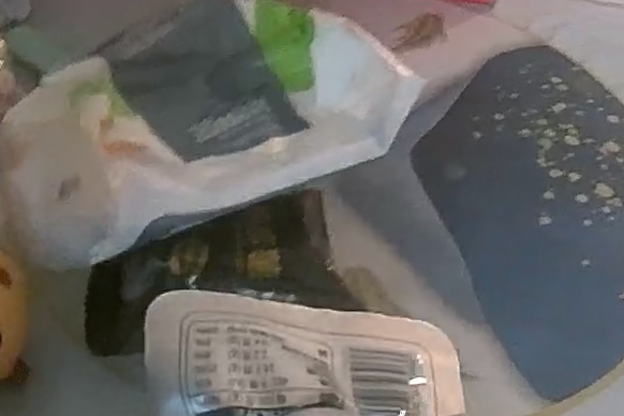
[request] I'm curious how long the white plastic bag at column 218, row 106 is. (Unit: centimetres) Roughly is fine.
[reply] 11
